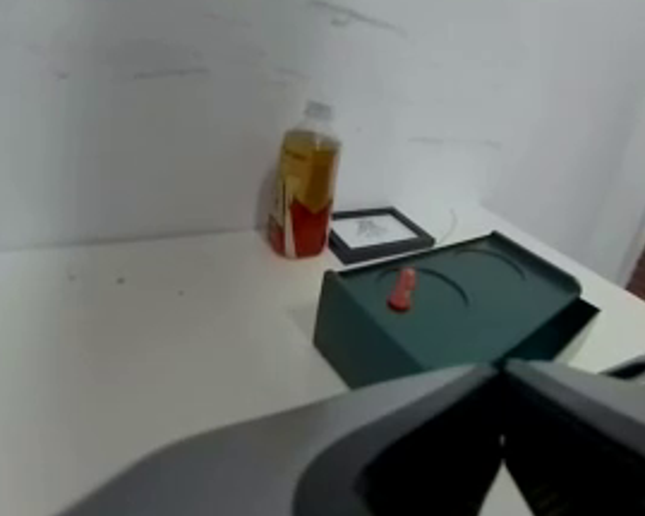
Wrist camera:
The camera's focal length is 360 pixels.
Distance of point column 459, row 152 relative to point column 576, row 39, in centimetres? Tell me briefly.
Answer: Measured in 3D, the distance from point column 576, row 39 to point column 459, row 152 is 43.1cm.
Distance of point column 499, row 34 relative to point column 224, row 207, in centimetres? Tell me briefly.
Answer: Measured in 3D, the distance from point column 224, row 207 to point column 499, row 34 is 51.6cm.
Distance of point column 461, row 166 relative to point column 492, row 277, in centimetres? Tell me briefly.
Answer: Measured in 3D, the distance from point column 492, row 277 to point column 461, row 166 is 34.6cm.
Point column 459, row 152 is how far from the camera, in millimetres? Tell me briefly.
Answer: From the viewpoint of this photo, point column 459, row 152 is 604mm away.
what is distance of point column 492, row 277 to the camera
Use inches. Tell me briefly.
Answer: Point column 492, row 277 lies at roughly 13.7in from the camera.
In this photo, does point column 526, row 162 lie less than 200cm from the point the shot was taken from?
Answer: yes
